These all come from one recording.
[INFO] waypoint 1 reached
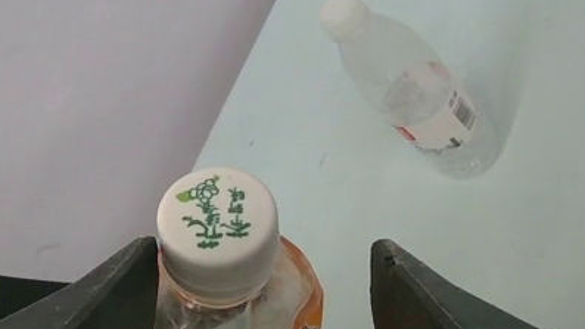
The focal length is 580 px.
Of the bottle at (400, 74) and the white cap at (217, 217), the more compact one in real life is the white cap.
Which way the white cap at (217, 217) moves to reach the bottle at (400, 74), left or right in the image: right.
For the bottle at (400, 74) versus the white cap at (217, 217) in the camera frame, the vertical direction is up.
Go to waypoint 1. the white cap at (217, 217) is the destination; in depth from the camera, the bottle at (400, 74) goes closer
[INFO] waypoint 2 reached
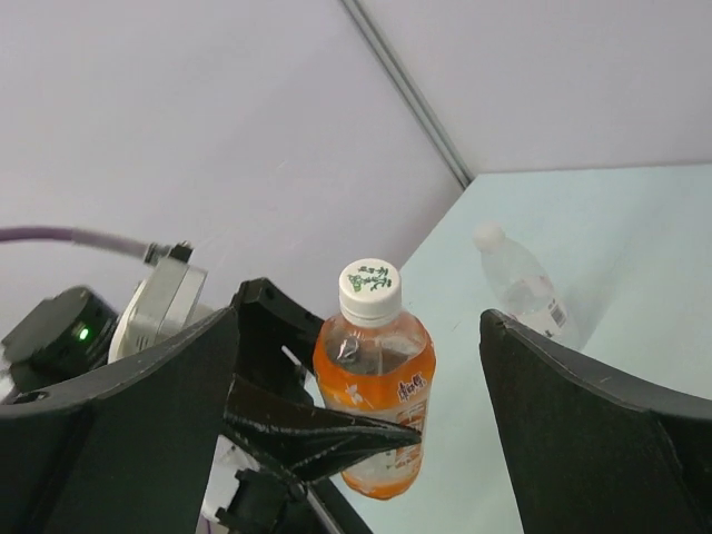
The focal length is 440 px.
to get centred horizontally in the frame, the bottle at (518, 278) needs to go left.
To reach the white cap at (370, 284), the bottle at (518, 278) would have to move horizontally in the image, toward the left.
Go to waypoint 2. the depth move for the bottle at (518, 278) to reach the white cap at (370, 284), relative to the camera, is closer
